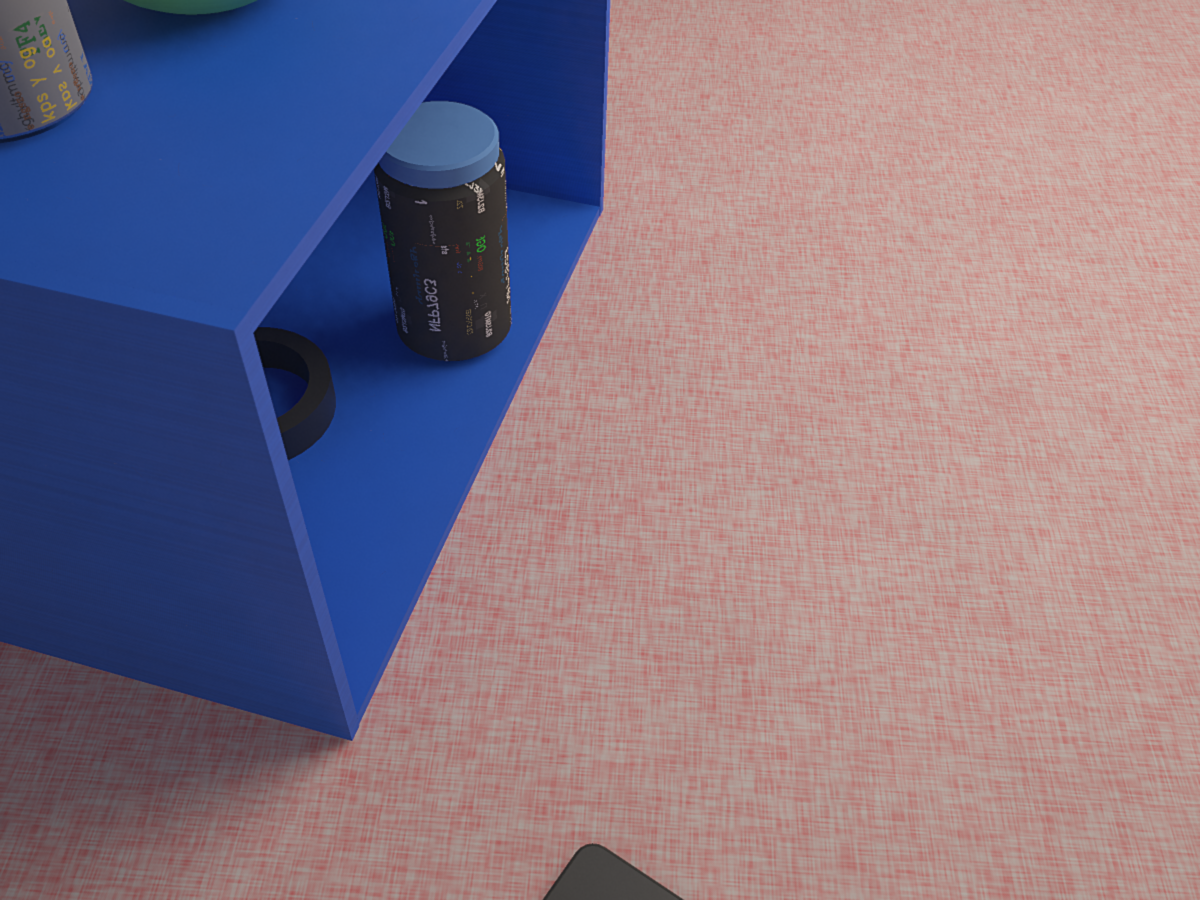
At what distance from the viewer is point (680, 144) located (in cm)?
92.8

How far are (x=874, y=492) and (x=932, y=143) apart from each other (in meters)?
0.40

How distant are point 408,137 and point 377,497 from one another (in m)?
0.21

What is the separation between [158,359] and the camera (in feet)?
1.25

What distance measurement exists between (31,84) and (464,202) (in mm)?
262

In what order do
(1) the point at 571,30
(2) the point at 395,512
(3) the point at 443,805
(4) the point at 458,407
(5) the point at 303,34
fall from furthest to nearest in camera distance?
(1) the point at 571,30 → (4) the point at 458,407 → (2) the point at 395,512 → (3) the point at 443,805 → (5) the point at 303,34

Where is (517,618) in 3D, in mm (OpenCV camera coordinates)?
(-45, 92, 615)

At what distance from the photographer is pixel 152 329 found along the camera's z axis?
0.37 m

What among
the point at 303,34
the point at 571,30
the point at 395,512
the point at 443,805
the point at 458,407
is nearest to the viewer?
the point at 303,34

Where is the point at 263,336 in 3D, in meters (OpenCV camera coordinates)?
(-0.213, -0.072, 0.712)

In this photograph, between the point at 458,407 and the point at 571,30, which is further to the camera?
the point at 571,30

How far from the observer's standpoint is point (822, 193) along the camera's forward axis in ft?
2.91

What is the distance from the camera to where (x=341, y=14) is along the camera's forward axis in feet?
1.64

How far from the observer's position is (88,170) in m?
0.42

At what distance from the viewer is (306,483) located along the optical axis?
26.13 inches

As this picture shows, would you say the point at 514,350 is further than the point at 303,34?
Yes

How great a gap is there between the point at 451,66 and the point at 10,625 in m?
0.47

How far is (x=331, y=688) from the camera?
0.53 meters

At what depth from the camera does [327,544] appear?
24.98 inches

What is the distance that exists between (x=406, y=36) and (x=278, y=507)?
0.21 m

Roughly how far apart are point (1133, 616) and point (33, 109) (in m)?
0.59

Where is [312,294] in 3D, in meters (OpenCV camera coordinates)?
(-0.198, -0.107, 0.777)
